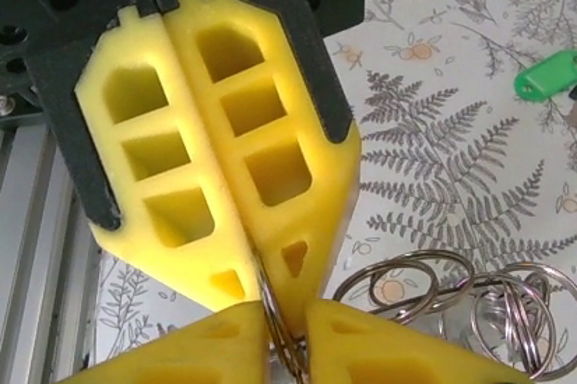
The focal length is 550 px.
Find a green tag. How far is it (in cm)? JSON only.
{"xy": [556, 74], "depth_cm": 31.2}
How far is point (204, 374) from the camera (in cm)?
7.1
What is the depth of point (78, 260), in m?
0.29
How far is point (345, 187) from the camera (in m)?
0.10
